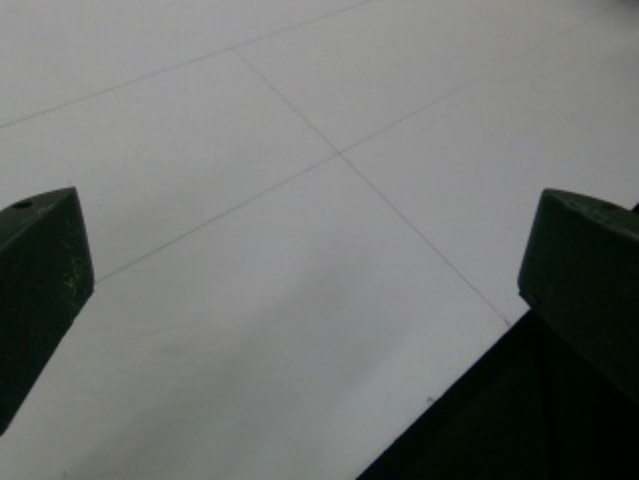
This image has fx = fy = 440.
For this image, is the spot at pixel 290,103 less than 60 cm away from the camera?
Yes
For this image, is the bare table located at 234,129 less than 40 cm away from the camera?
Yes
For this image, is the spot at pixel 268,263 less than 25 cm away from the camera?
Yes
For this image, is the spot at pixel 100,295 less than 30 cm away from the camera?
Yes
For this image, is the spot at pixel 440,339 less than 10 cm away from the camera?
No
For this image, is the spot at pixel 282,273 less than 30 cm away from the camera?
Yes
